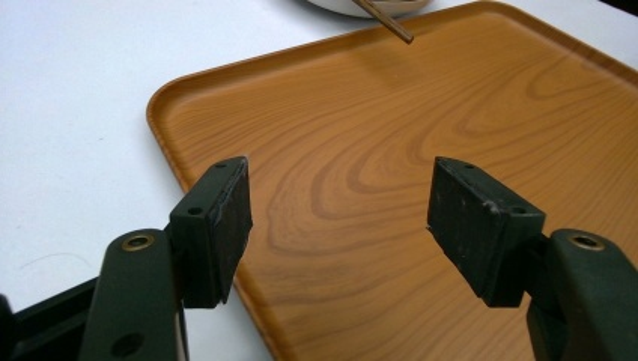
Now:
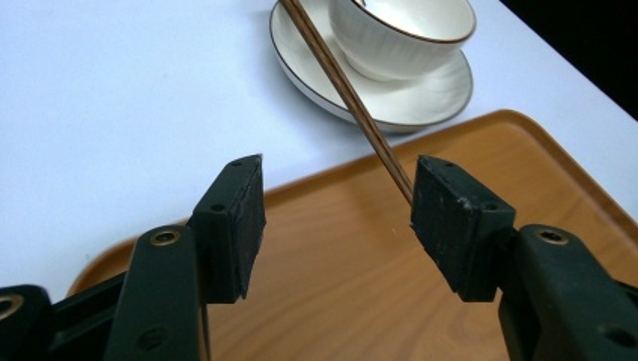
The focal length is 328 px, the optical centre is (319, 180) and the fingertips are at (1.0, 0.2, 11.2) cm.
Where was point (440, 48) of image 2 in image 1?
out of view
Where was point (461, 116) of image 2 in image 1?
[440, 3]
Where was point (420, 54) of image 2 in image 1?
out of view
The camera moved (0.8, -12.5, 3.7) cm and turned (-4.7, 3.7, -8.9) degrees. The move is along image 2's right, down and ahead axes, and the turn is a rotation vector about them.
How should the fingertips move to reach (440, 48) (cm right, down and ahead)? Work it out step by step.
Match in image 1: out of view, so can't triangulate
Depth ≈ 22.7 cm
Right of the camera = (x - centre x) · depth / focal length = (440 - 319) · 22.7 / 328 = 8.4 cm
Down from the camera = (y - centre y) · depth / focal length = (48 - 180) · 22.7 / 328 = -9.1 cm
From the fingertips = (right, down, depth) - fingertips = (8.4, -9.1, 22.7) - (1.0, 0.2, 11.2) = (7.4, -9.3, 11.5) cm
Between the fingers? no
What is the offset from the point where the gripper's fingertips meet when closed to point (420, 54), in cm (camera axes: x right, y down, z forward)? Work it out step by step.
Match in image 1: out of view, so can't triangulate
Depth ≈ 22.9 cm
Right of the camera = (x - centre x) · depth / focal length = (420 - 319) · 22.9 / 328 = 7.1 cm
Down from the camera = (y - centre y) · depth / focal length = (54 - 180) · 22.9 / 328 = -8.8 cm
From the fingertips = (right, down, depth) - fingertips = (7.1, -8.8, 22.9) - (1.0, 0.2, 11.2) = (6.1, -9.0, 11.7) cm
Between the fingers? no
